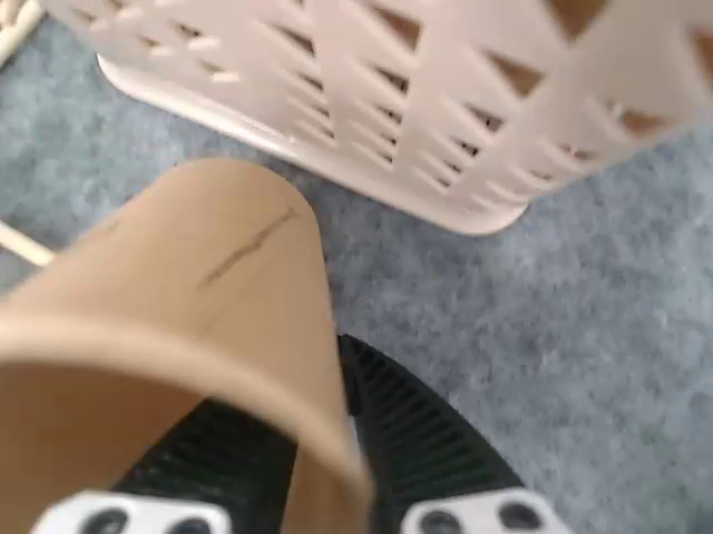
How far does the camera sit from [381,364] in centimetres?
11.9

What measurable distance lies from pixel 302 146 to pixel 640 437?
0.141 m

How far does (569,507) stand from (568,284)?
71mm

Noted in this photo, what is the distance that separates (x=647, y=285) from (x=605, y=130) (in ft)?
0.363

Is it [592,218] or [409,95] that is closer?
[409,95]

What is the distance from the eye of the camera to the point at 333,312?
16.2 cm

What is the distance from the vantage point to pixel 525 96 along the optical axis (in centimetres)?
7.0

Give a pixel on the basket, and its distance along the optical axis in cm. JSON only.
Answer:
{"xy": [368, 122], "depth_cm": 10.9}

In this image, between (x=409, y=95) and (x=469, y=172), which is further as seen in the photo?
(x=469, y=172)

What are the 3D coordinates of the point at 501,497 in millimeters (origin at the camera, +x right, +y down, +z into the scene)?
(21, 36, 78)

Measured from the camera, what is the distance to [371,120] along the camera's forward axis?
10.7cm

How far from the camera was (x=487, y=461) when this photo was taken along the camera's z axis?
0.087 metres

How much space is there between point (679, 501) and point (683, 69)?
0.519ft

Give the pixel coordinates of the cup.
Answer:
(189,288)

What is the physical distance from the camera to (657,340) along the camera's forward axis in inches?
6.34

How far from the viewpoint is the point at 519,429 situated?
160 millimetres

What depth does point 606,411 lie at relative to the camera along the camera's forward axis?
0.160 m

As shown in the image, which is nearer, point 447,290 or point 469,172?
point 469,172

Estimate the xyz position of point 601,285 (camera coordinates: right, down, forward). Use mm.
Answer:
(75, 6, 162)
